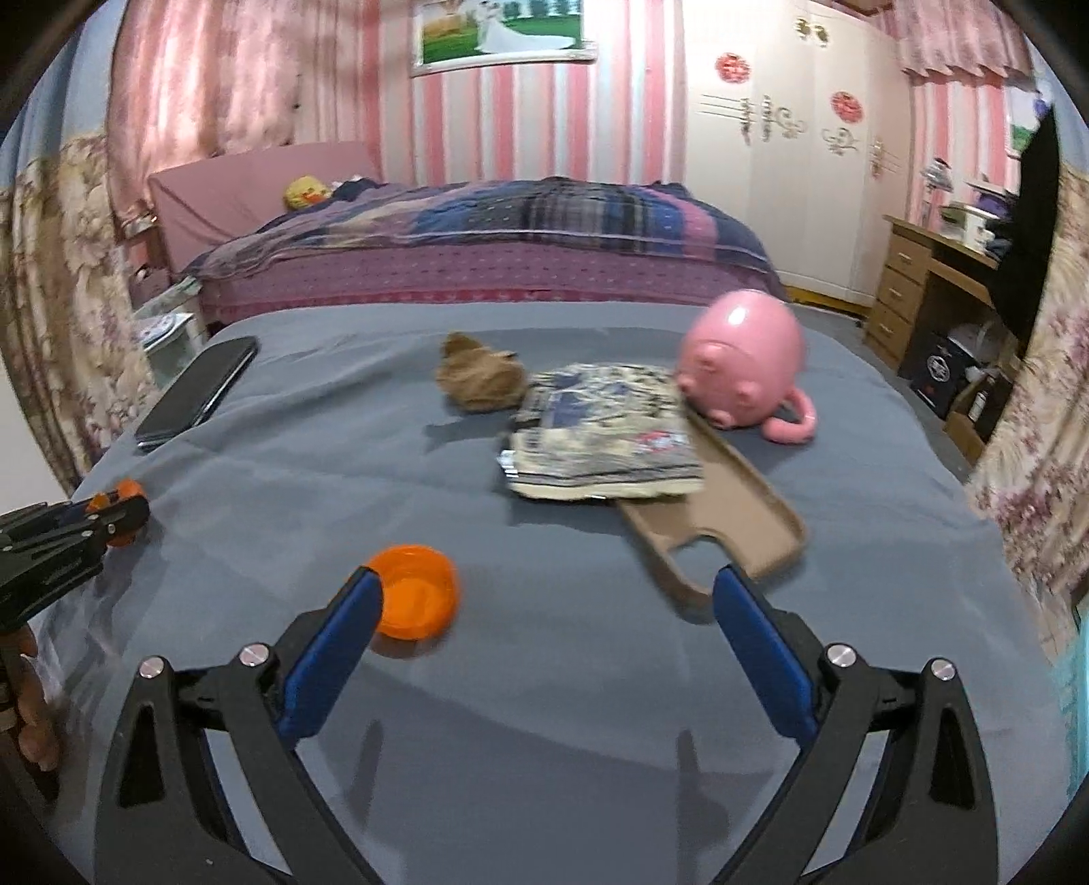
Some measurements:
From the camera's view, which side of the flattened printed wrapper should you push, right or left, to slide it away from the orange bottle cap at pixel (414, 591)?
Left

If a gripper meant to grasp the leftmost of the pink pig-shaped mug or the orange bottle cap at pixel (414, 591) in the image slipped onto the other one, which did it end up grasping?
The pink pig-shaped mug

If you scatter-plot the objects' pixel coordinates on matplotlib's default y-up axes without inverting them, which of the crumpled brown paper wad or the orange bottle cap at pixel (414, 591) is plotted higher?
The orange bottle cap

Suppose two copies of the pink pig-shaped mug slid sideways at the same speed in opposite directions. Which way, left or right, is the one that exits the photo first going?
Right

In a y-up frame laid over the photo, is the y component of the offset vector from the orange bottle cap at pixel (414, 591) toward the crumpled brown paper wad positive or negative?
Positive

